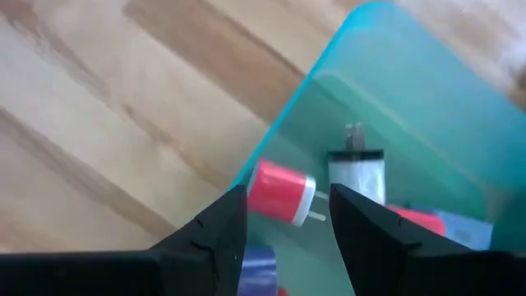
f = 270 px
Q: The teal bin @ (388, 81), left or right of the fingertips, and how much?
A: 7.6 centimeters to the right.
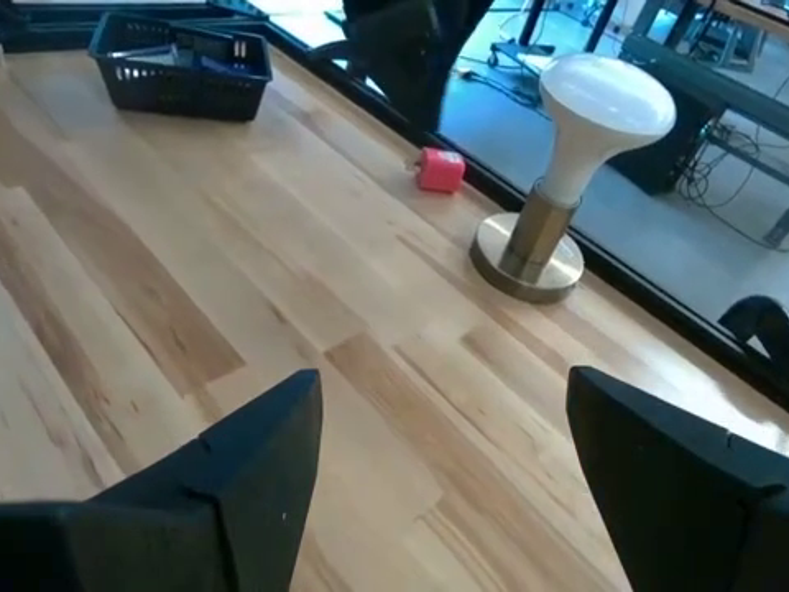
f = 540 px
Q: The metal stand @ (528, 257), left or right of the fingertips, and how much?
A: 9.1 centimeters to the right.
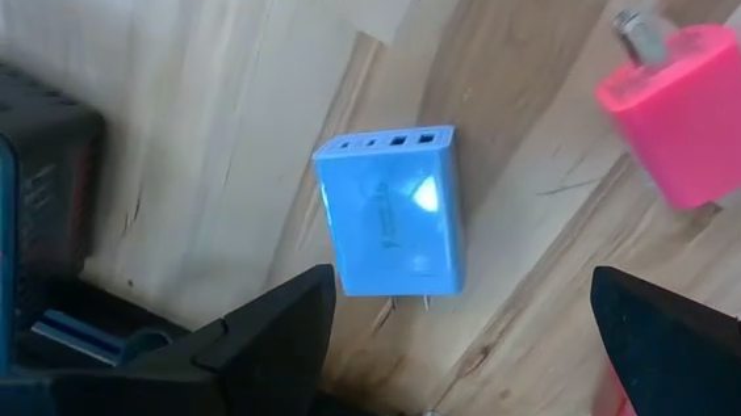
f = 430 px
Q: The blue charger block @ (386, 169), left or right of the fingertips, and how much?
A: 2.2 centimeters to the left.
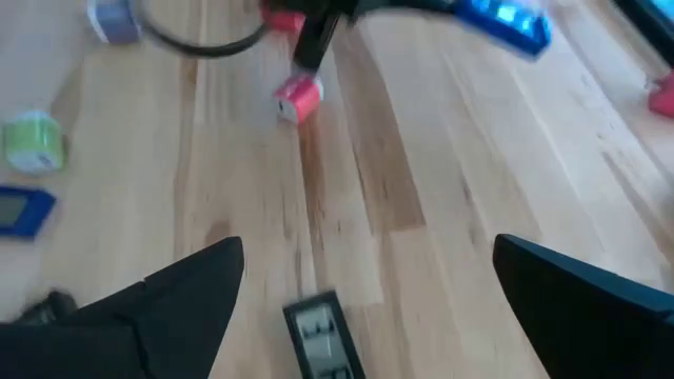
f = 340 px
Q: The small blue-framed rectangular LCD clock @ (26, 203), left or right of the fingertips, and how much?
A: 22.8 centimeters to the left.
